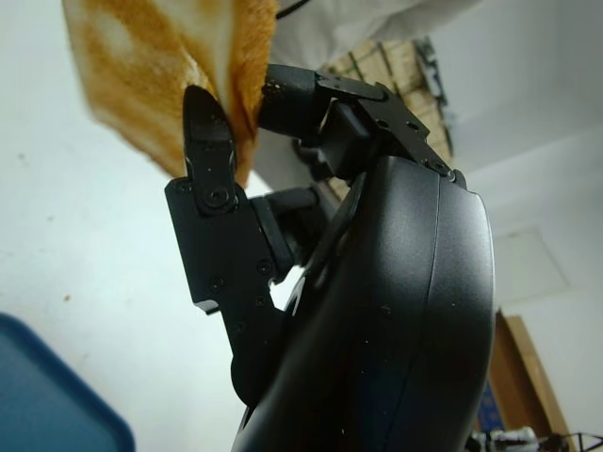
[request] From where this photo was taken, how far away is the point at (28, 282)? Tell me briefly.
[reply] 0.20 metres, roughly.
[request] If I'm looking through this camera, how far away is the point at (458, 36)? Tell me briefly.
[reply] About 2.45 metres from the camera.
[request] Farther one, the point at (565, 17) or the point at (106, 194)? Answer in a sentence.
[reply] I think the point at (565, 17).
[request] Which of the point at (165, 313) and the point at (553, 103) is at the front, depth-wise? Answer in a sentence.
[reply] The point at (165, 313) is closest.
[request] How far is the point at (479, 36) from me, looking through this camera? Tell me briefly.
[reply] 2.42 metres, roughly.
